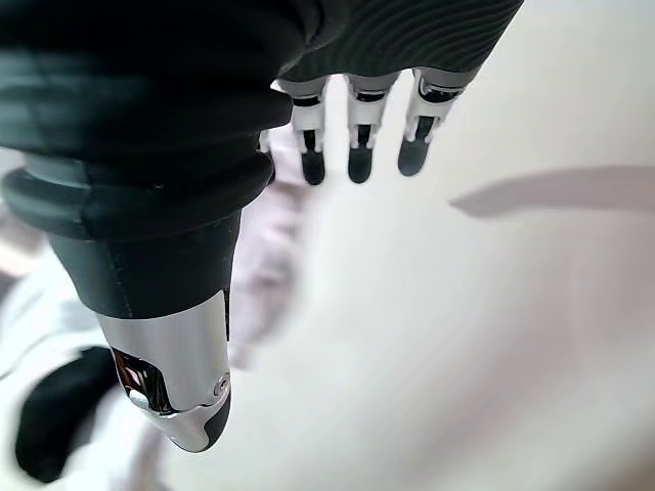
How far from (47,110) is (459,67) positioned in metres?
0.09

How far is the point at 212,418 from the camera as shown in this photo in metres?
0.09

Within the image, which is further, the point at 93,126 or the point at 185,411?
the point at 185,411

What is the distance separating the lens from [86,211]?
46mm

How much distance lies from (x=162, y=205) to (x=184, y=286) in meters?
0.02

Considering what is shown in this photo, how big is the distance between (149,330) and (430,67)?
0.318ft

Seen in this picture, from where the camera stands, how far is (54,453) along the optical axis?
284 mm

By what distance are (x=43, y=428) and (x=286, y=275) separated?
0.26 m

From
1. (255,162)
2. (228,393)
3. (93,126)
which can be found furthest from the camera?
(228,393)

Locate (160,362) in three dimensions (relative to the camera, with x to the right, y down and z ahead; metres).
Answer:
(-0.033, 0.022, 0.070)

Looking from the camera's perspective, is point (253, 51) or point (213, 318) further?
point (213, 318)

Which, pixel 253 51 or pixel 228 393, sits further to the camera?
pixel 228 393

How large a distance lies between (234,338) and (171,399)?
187 mm

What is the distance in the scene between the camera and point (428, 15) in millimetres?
68

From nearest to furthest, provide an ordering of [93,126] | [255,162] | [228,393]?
[93,126]
[255,162]
[228,393]

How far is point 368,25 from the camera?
0.233 ft

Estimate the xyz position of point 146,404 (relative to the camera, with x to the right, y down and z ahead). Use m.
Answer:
(-0.040, 0.035, 0.078)

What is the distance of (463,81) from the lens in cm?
9.8

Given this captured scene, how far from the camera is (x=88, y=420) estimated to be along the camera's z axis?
278 mm

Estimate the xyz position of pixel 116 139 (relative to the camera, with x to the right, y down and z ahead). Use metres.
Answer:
(-0.026, -0.016, 0.042)

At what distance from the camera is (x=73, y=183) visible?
0.05 metres

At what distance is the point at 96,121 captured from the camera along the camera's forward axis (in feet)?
0.13

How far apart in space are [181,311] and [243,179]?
0.03 meters
